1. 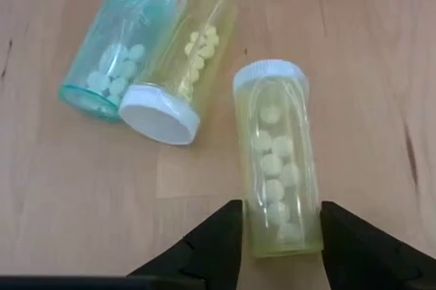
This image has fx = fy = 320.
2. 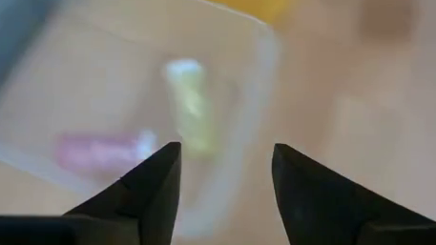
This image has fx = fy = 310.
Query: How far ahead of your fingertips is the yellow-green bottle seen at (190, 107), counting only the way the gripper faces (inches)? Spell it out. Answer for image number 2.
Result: five inches
